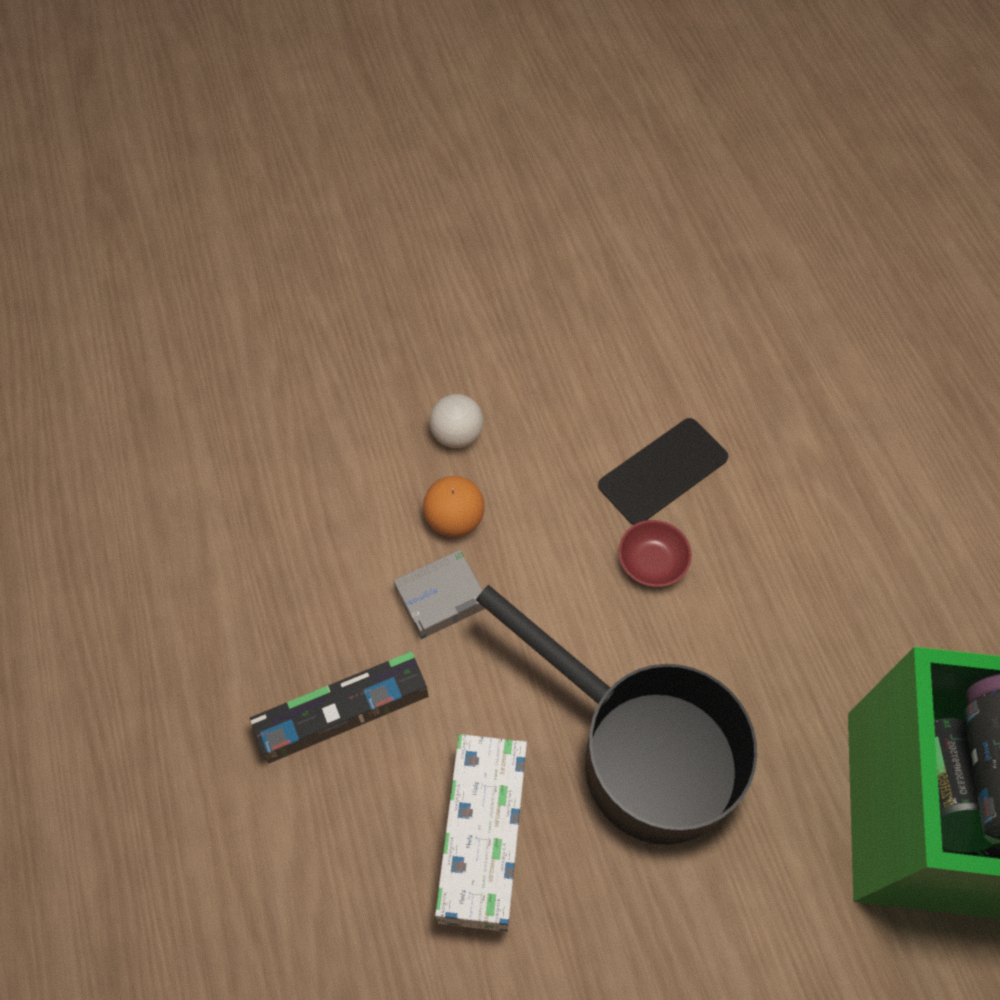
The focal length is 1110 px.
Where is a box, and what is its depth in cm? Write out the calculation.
Position in the image: (339, 707)
Endpoints: (258, 740), (420, 674)
Size in the image = sqrt((420 - 258)**2 + (740 - 674)**2) = 175 px
Physical size ~ 18.5 cm
Distance = focal length * physical size / size in the image = 1110 * 18.5 / 175 = 117.3 cm
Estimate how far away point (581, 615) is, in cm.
128.7
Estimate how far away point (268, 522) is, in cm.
134.1
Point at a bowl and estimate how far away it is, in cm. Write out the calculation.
Position in the image: (655, 553)
Endpoints: (622, 536), (687, 569)
Size in the image = sqrt((687 - 622)**2 + (569 - 536)**2) = 73 px
Physical size ~ 8.5 cm
Distance = focal length * physical size / size in the image = 1110 * 8.5 / 73 = 129.2 cm
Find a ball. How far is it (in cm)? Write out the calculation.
Position in the image: (456, 421)
Endpoints: (429, 421), (482, 421)
Size in the image = 482 - 429 = 53 px
Physical size ~ 6.4 cm
Distance = focal length * physical size / size in the image = 1110 * 6.4 / 53 = 134.0 cm
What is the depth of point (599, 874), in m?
1.156
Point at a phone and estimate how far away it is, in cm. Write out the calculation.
Position in the image: (662, 471)
Endpoints: (646, 447), (680, 494)
Size in the image = sqrt((680 - 646)**2 + (494 - 447)**2) = 58 px
Physical size ~ 7.4 cm
Distance = focal length * physical size / size in the image = 1110 * 7.4 / 58 = 141.6 cm
